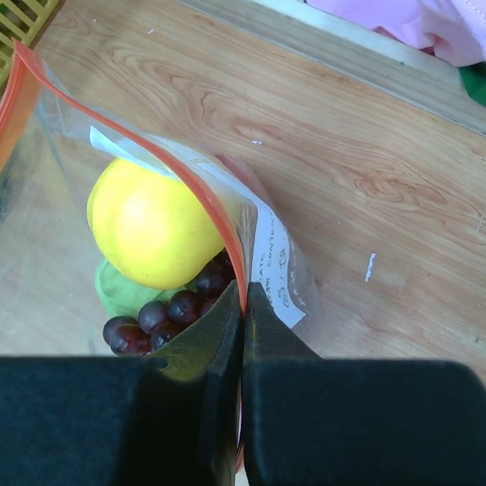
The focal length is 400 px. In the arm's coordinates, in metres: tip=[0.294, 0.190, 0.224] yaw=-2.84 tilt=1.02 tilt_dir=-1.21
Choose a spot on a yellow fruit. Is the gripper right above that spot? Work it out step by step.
Yellow fruit: at (155, 232)
Where the gripper would land: (278, 296)
Offset right in the image ≈ -0.047 m
Offset up in the image ≈ 0.028 m
Image right, in the arm's axes = (cos(yaw), sin(yaw)) = (cos(-2.84), sin(-2.84)) = (-0.955, -0.297)
Image up, in the arm's axes = (-sin(yaw), cos(yaw)) = (0.297, -0.955)
Move = offset right · image right + offset up · image up = -0.047 · (-0.955, -0.297) + 0.028 · (0.297, -0.955) = (0.053, -0.013) m
New position = tip + move = (0.294, 0.190) + (0.053, -0.013) = (0.347, 0.177) m
Length of the move = √(0.053² + (-0.013)²) = 0.055 m
Lined up (within 0.02 m)? 0.055 ≥ 0.02, so no
